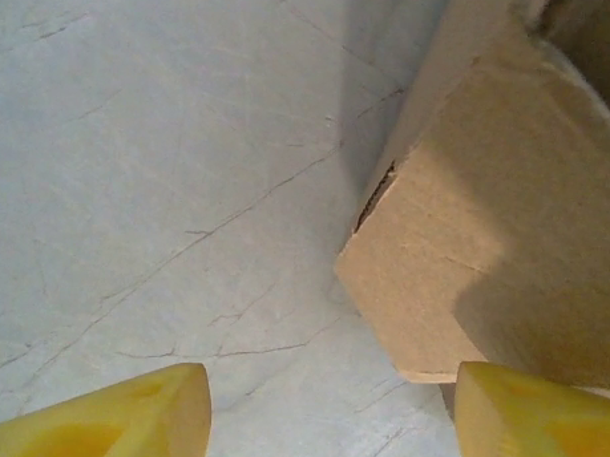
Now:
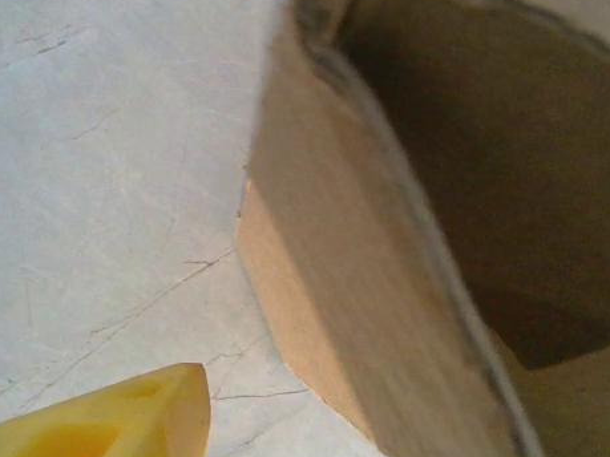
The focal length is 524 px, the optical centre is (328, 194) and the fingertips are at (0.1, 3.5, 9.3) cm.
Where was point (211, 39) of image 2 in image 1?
[202, 27]
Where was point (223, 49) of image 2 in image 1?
[213, 37]
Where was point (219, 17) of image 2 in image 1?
[208, 7]
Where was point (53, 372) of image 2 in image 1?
[69, 336]
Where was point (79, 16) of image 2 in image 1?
[77, 4]
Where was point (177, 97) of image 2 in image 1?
[173, 81]
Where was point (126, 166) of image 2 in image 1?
[128, 144]
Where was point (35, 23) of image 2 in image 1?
[35, 9]
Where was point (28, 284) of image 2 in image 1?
[40, 255]
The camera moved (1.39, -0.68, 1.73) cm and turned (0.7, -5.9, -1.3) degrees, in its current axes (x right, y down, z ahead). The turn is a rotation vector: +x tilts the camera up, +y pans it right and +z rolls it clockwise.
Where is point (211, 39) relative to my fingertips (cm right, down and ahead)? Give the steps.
Same point in image 1: (202, 27)
Lens distortion: small
Without the rotation = (202, 27) rotated by (-0.7, 5.9, 1.3) degrees = (262, 35)
Shift in x = 262 − 211 = 51 px
Pixels from centre = 262 − 328 = -66 px
Depth = (focal length × move right − pixels from centre × move ahead) ÷ shift = (524 × 1.39 − (-66) × 1.73) ÷ 51 = (728.36 − (-114.18)) ÷ 51 = 842.54 ÷ 51 = 16.5 cm
Right of the camera = (x − centre x) × depth ÷ focal length = (211 − 328) × 16.5 ÷ 524 = -3.7 cm
Down from the camera = (y − centre y) × depth ÷ focal length = (39 − 194) × 16.5 ÷ 524 = -4.9 cm
Offset = (right, down, depth) − fingertips = (-3.7, -4.9, 16.5) − (0.1, 3.5, 9.3) = (-3.8, -8.4, 7.2) cm
Would closing now pinch that exact spot? no
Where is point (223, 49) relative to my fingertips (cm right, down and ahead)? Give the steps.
Same point in image 1: (213, 37)
Lens distortion: small
Without the rotation = (213, 37) rotated by (-0.7, 5.9, 1.3) degrees = (272, 45)
Shift in x = 272 − 223 = 49 px
Pixels from centre = 272 − 328 = -56 px
Depth = (focal length × move right − pixels from centre × move ahead) ÷ shift = (524 × 1.39 − (-56) × 1.73) ÷ 49 = (728.36 − (-96.88)) ÷ 49 = 825.24 ÷ 49 = 16.8 cm
Right of the camera = (x − centre x) × depth ÷ focal length = (223 − 328) × 16.8 ÷ 524 = -3.4 cm
Down from the camera = (y − centre y) × depth ÷ focal length = (49 − 194) × 16.8 ÷ 524 = -4.6 cm
Offset = (right, down, depth) − fingertips = (-3.4, -4.6, 16.8) − (0.1, 3.5, 9.3) = (-3.5, -8.1, 7.5) cm
Would closing now pinch that exact spot? no
